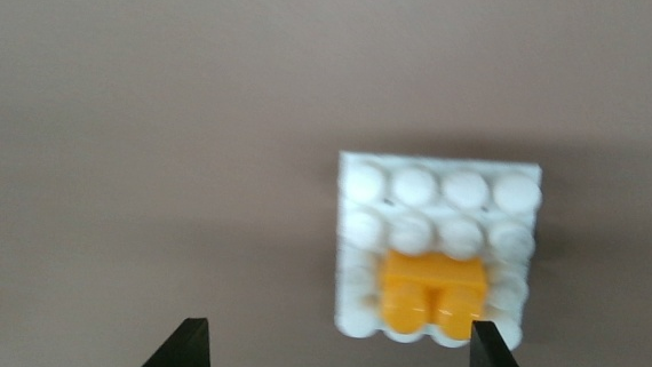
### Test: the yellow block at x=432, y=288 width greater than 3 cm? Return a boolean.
true

